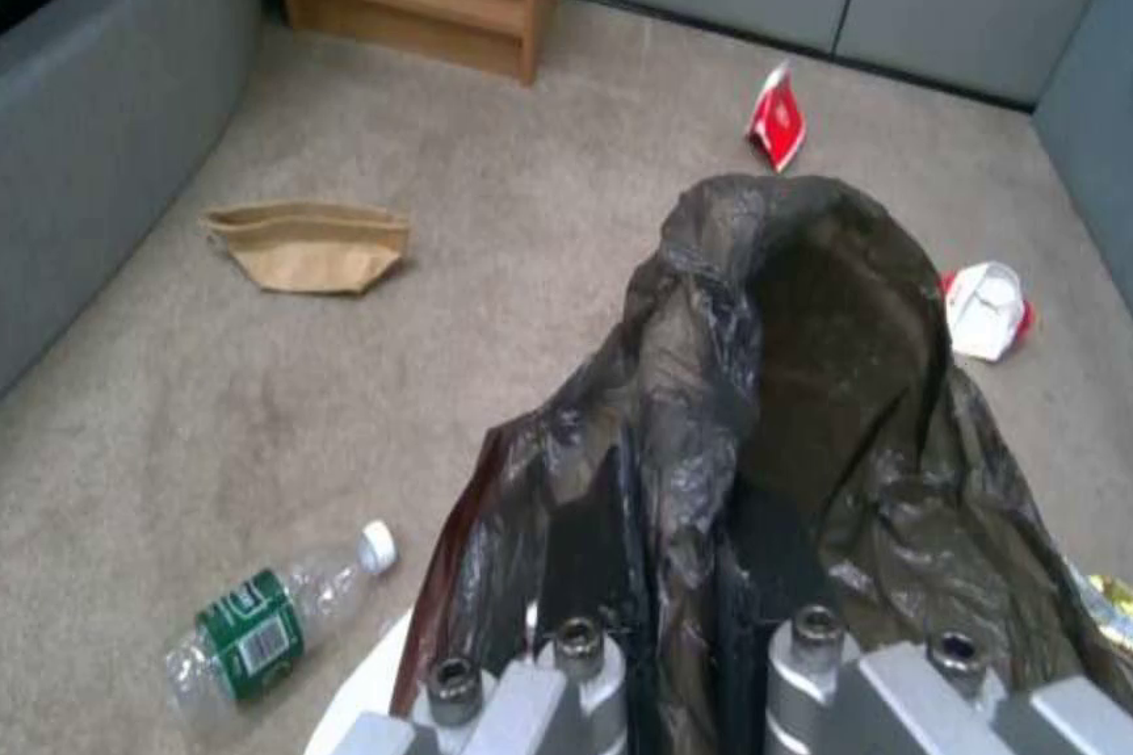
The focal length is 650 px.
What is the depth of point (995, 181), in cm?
114.6
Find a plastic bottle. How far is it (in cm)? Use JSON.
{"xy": [242, 645], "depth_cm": 46.6}
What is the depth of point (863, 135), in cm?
115.6
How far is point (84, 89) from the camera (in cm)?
62.4
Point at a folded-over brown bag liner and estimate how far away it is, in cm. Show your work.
Location: (294, 247)
Endpoints: (221, 244), (405, 251)
Size in the image = sqrt((405 - 221)^2 + (251 - 244)^2) = 184 px
Physical size ≈ 20.5 cm
Distance from the camera = focal length * physical size / size in the image = 650 * 20.5 / 184 = 72.4 cm
